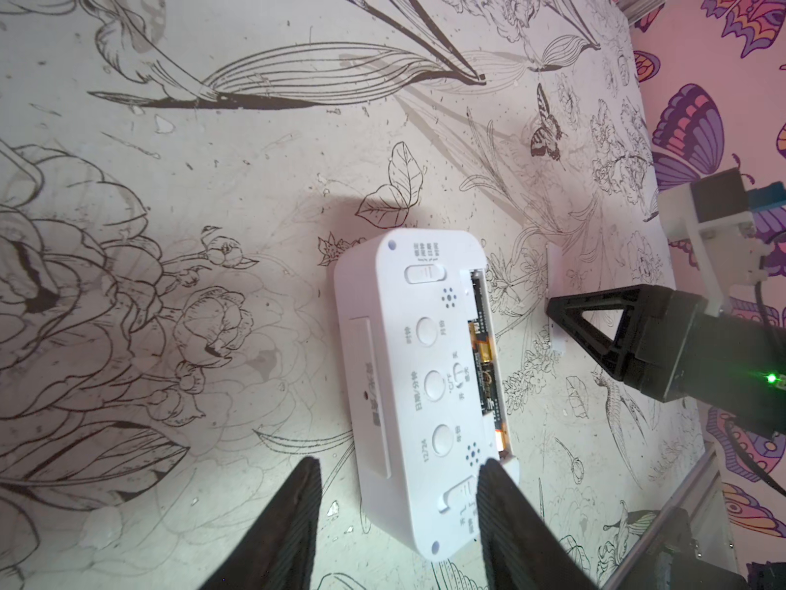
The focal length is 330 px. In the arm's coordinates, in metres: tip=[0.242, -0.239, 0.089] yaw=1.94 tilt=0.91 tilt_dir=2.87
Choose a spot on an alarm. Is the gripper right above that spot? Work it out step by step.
Alarm: at (421, 389)
Going straight down, the gripper lands at: (299, 435)
Offset right in the picture ≈ 0.035 m
Offset up in the picture ≈ 0.020 m
Picture right, in the arm's axes = (cos(yaw), sin(yaw)) = (cos(1.94), sin(1.94)) = (-0.361, 0.933)
Picture up, in the arm's axes = (-sin(yaw), cos(yaw)) = (-0.933, -0.361)
Move = offset right · picture right + offset up · picture up = 0.035 · (-0.361, 0.933) + 0.020 · (-0.933, -0.361) = (-0.031, 0.025) m
Goal = tip + move = (0.242, -0.239) + (-0.031, 0.025) = (0.211, -0.214) m
Distance to move = √((-0.031)² + 0.025²) = 0.040 m
Lined up (within 0.02 m)? 0.040 ≥ 0.02, so no
